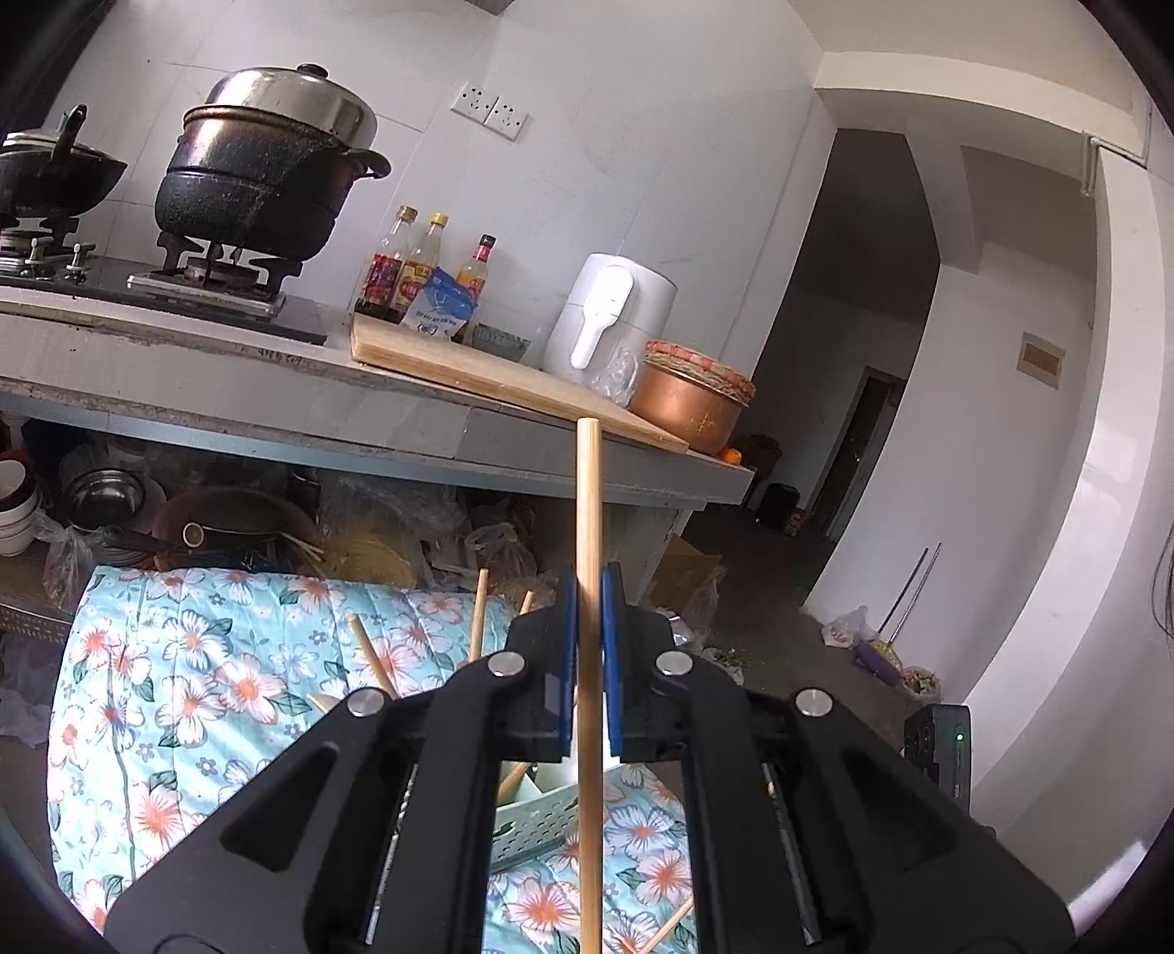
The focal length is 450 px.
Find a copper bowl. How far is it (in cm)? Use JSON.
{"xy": [690, 395], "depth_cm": 72.8}
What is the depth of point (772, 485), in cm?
470.3
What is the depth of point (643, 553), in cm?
82.7
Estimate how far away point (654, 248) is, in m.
1.186
